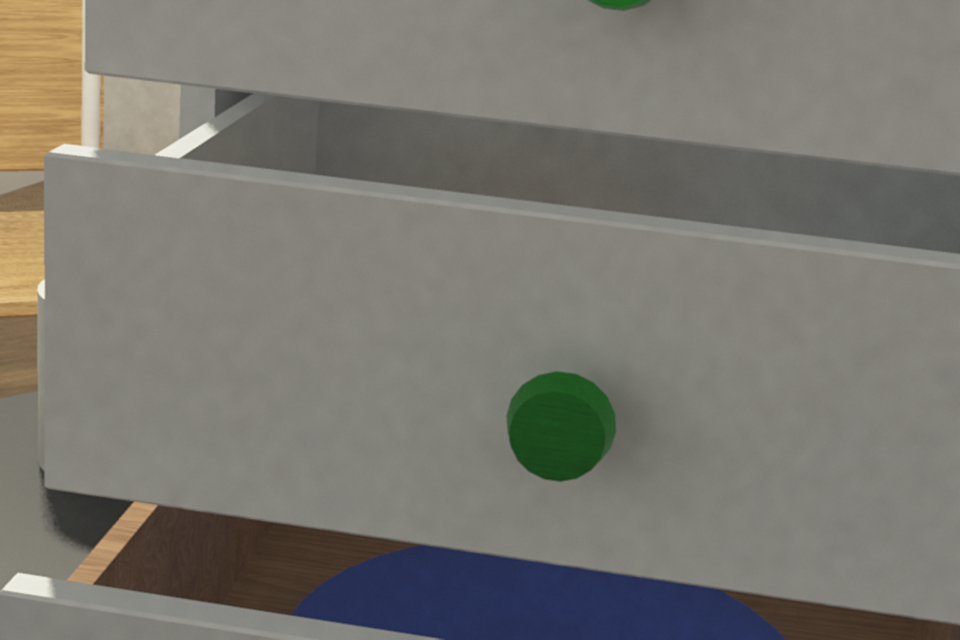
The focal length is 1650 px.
1. Estimate the distance between the camera and the spot at pixel (410, 314).
Options: 1.15 m | 0.26 m | 0.70 m | 0.43 m
0.43 m
2. Work out how far the spot at pixel (397, 624) is from the camera's viewpoint.
Options: 0.32 m | 0.16 m | 0.08 m | 0.62 m
0.62 m
3. Which lies at the greater depth: the spot at pixel (689, 5) or the spot at pixel (679, 602)?
Options: the spot at pixel (689, 5) | the spot at pixel (679, 602)
the spot at pixel (679, 602)
4. Along the viewing direction, how far away is the spot at pixel (334, 433)?
Options: 0.30 m | 0.13 m | 0.45 m | 0.20 m
0.45 m
5. please estimate depth for the spot at pixel (272, 209)
Options: 0.80 m | 0.43 m | 2.78 m | 1.49 m
0.43 m
6. In this photo, does the spot at pixel (559, 99) lie less than 0.24 m from the point the shot was taken from?
Options: Yes | No
No
